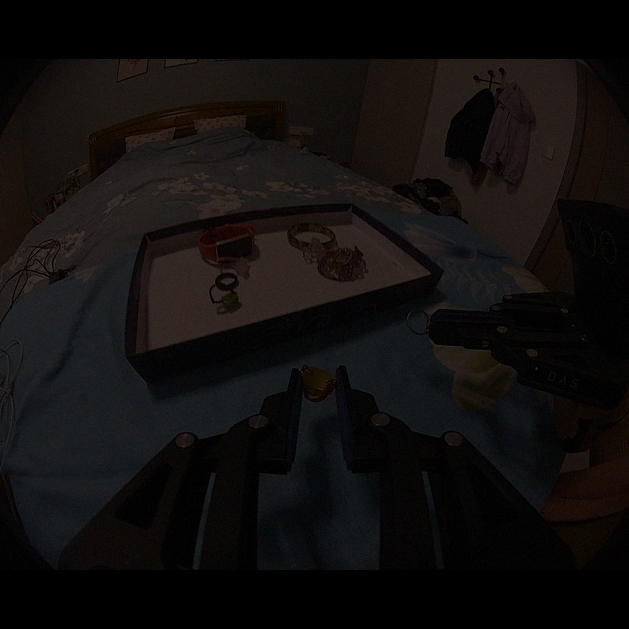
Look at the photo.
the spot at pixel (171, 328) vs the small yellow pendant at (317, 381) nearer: The small yellow pendant at (317, 381).
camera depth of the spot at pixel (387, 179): 78 inches.
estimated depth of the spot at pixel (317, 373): 5 inches.
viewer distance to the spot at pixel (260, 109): 59 inches.
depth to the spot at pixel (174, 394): 5 inches.
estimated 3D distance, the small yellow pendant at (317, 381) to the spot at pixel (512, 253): 67 inches.
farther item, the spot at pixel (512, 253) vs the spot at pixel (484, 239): The spot at pixel (512, 253).
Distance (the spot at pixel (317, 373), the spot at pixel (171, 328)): 5 inches.
